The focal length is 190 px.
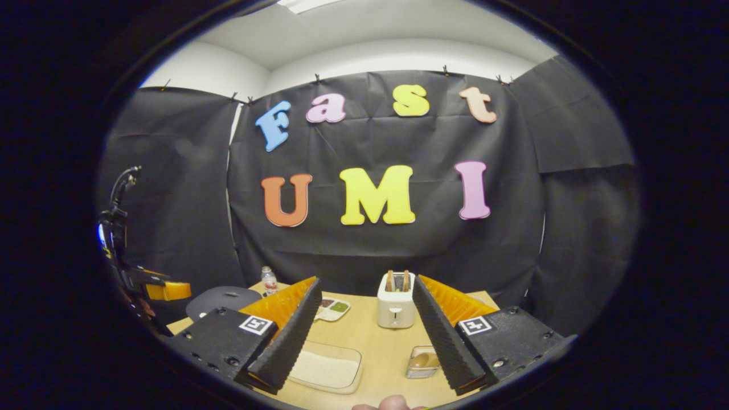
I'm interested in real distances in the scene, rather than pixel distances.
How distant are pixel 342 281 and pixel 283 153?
33.92 inches

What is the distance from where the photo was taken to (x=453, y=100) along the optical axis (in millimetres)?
825

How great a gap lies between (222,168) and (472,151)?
1405mm

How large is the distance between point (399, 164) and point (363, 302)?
0.755 m

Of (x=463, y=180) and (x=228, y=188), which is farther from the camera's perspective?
(x=228, y=188)

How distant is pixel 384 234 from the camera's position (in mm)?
861

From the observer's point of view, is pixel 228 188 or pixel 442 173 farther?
pixel 228 188

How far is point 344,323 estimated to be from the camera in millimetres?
546

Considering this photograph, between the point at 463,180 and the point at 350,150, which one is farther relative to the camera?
the point at 350,150

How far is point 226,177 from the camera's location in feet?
2.792

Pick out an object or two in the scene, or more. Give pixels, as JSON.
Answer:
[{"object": "small container", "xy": [422, 361]}]

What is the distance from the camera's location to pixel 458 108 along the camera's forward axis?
81.9cm

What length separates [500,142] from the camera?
742 mm

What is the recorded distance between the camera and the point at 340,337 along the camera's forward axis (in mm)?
462

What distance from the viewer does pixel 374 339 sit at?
0.452 m

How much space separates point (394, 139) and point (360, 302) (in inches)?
35.47

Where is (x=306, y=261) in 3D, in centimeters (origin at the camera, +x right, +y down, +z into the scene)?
(-32.1, 32.0, 90.9)

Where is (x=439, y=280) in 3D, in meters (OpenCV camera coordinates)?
(0.368, 0.408, 0.807)
